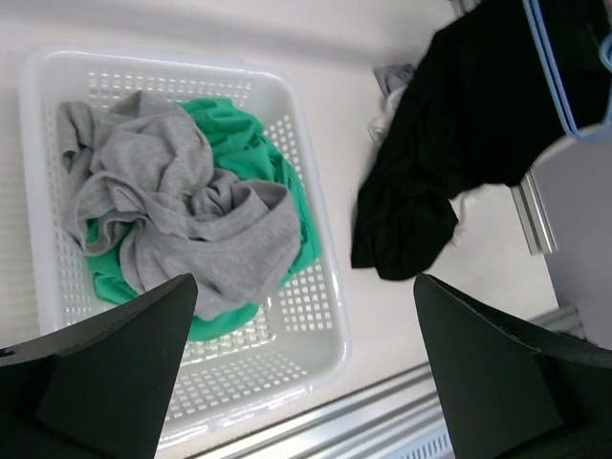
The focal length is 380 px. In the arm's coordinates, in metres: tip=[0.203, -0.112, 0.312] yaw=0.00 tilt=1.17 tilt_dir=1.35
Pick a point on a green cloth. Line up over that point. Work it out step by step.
Green cloth: pixel (243, 152)
Going straight down, the gripper lands at: (182, 307)
Offset right in the picture ≈ 0.034 m
Offset up in the picture ≈ 0.151 m
Picture right, in the arm's axes = (cos(yaw), sin(yaw)) = (cos(0.00), sin(0.00)) = (1.000, 0.000)
Picture up, in the arm's axes = (-sin(yaw), cos(yaw)) = (0.000, 1.000)
Move = offset right * picture right + offset up * picture up = 0.034 * (1.000, 0.000) + 0.151 * (0.000, 1.000) = (0.034, 0.151) m
New position = tip + move = (0.203, -0.112) + (0.034, 0.151) = (0.237, 0.039) m
Distance to move = sqrt(0.034^2 + 0.151^2) = 0.155 m
Lined up before moving (within 0.02 m)? 0.155 >= 0.02, so no
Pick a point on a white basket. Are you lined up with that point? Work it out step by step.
White basket: pixel (290, 351)
Going straight down, the gripper lands at: (182, 307)
Offset right in the picture ≈ 0.117 m
Offset up in the picture ≈ -0.049 m
Picture right, in the arm's axes = (cos(yaw), sin(yaw)) = (cos(0.00), sin(0.00)) = (1.000, 0.000)
Picture up, in the arm's axes = (-sin(yaw), cos(yaw)) = (0.000, 1.000)
Move = offset right * picture right + offset up * picture up = 0.117 * (1.000, 0.000) + (-0.049) * (0.000, 1.000) = (0.117, -0.049) m
New position = tip + move = (0.203, -0.112) + (0.117, -0.049) = (0.320, -0.161) m
Distance to move = sqrt(0.117^2 + (-0.049)^2) = 0.127 m
Lined up (within 0.02 m)? 0.127 >= 0.02, so no
